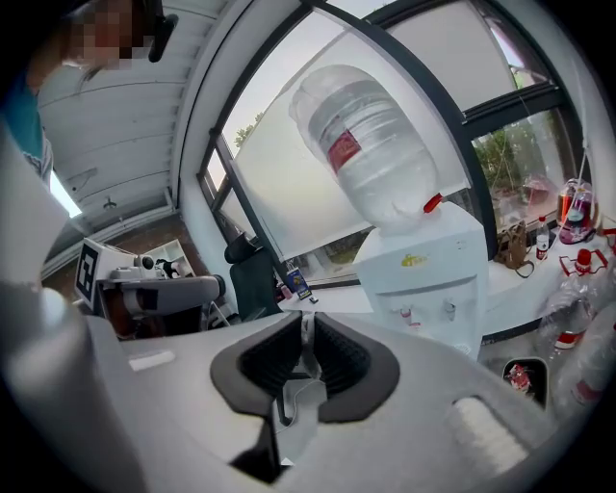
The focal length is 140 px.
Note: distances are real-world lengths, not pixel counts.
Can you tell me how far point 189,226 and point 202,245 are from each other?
618 millimetres

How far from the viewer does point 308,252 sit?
4.772ft

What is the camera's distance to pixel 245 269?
1.07 metres

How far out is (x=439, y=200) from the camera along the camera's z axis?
0.26 metres

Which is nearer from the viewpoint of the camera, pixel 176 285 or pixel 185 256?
pixel 176 285

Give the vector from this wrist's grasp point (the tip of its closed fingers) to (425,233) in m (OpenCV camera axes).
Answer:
(0.248, -0.074, 0.145)

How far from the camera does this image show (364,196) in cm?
32.8

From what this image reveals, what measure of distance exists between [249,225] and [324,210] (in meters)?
1.09

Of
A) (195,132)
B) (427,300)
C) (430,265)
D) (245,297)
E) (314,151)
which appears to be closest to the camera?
(430,265)

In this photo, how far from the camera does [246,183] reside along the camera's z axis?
55.94 inches

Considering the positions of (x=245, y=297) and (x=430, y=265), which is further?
(x=245, y=297)

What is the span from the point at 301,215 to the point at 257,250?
459 mm

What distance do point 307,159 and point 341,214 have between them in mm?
460

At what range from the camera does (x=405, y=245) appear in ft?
0.88

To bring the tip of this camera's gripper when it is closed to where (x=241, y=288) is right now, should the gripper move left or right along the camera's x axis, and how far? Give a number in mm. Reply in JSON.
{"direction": "left", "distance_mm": 537}

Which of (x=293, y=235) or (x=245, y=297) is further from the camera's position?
(x=293, y=235)

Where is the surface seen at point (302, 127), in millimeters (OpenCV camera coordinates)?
(-16, -332, 352)

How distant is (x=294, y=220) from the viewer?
49.84 inches

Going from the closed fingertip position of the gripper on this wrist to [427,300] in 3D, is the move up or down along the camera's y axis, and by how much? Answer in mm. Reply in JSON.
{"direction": "down", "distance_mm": 84}

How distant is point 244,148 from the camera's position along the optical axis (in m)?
1.24

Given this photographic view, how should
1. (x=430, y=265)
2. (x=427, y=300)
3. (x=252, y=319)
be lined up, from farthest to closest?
1. (x=252, y=319)
2. (x=427, y=300)
3. (x=430, y=265)

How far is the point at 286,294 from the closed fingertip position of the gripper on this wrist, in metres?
1.45

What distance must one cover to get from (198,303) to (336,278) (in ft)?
3.96

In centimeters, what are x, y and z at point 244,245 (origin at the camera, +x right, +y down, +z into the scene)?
(-45.6, 1.0, 99.9)

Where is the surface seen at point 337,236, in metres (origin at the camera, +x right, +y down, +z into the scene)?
(0.220, -0.056, 1.090)

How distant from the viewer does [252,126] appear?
43.35 inches

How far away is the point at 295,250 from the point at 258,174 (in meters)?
0.82
